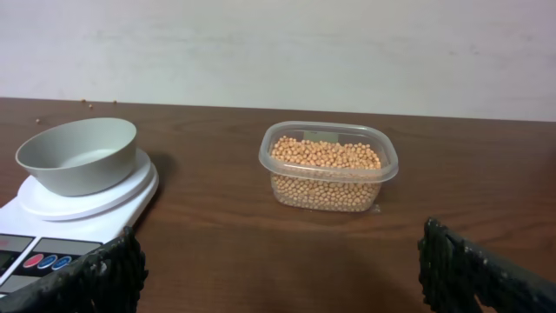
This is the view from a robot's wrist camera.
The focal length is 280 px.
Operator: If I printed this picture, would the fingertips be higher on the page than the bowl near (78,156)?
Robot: no
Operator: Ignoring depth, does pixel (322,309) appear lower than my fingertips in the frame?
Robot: yes
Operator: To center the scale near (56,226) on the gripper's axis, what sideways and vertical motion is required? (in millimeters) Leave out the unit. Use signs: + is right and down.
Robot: (-230, 119)
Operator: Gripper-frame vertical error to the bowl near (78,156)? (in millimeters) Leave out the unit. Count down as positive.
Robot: 82
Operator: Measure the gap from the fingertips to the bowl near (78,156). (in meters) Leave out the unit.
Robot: 0.373
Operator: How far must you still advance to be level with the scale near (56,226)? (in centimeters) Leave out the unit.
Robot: 16.2
